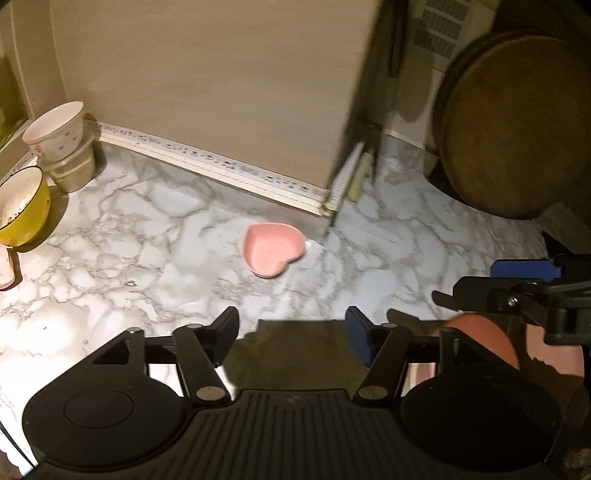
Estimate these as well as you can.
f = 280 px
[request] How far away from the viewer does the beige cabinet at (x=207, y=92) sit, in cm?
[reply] 25.2
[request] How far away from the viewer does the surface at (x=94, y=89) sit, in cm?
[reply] 29.1
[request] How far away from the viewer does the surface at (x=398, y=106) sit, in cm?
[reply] 40.6
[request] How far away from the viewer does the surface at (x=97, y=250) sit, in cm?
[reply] 29.7
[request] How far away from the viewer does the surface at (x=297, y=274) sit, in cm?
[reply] 32.1
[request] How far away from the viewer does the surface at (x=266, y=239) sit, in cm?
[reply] 33.6
